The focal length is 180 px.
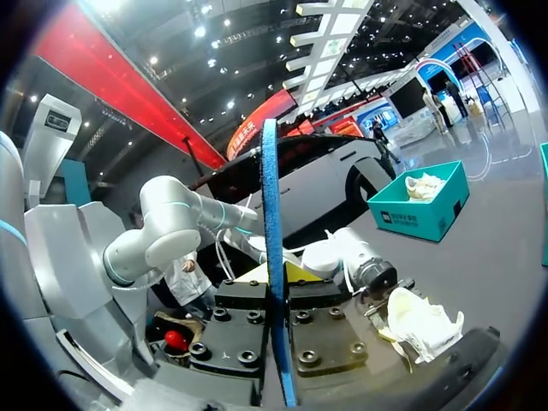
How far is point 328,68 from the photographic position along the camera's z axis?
583.5 cm

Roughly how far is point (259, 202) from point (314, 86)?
638.2 cm

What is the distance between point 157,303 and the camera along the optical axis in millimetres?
2578

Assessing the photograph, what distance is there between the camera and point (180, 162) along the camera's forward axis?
5617 millimetres

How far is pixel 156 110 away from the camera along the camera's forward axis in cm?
409.0

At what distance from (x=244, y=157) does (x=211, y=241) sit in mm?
1382

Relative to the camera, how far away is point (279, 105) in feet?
20.14

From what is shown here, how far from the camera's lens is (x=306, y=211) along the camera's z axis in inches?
107.46

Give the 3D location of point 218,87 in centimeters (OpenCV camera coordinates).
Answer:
(-194.6, -359.4, 496.8)

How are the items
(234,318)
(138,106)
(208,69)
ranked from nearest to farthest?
(234,318)
(138,106)
(208,69)

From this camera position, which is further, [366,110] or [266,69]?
[366,110]

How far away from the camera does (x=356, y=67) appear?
5.93 m

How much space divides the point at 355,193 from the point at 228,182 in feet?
6.67

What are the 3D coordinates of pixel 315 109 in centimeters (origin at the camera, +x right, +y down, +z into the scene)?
(157.8, -369.8, 690.2)

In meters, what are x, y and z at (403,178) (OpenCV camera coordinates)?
(0.630, -0.093, 0.749)

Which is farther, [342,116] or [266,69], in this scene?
[342,116]

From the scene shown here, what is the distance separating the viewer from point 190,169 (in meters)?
5.82

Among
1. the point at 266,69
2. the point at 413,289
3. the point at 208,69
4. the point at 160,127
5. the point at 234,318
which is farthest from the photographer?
the point at 266,69

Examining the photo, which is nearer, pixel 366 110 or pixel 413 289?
pixel 413 289

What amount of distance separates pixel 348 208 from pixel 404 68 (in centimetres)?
744.2

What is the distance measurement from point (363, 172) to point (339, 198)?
1.88 metres

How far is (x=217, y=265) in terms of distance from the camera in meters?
2.58

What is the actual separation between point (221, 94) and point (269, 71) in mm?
1862
